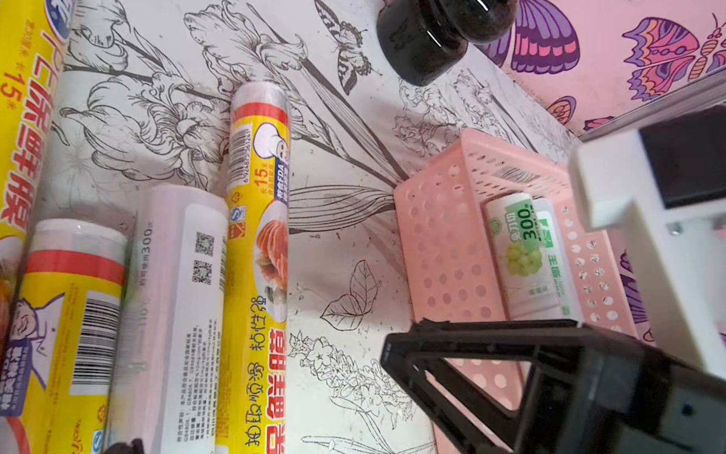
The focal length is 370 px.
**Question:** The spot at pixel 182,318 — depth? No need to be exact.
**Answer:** Estimated at 16 centimetres.

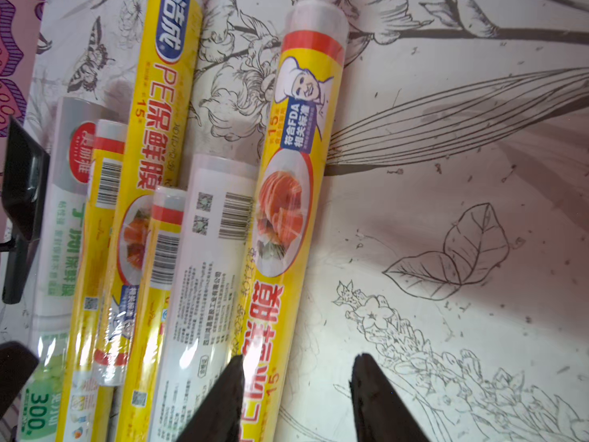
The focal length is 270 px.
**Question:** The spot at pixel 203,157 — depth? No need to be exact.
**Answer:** Estimated at 17 centimetres.

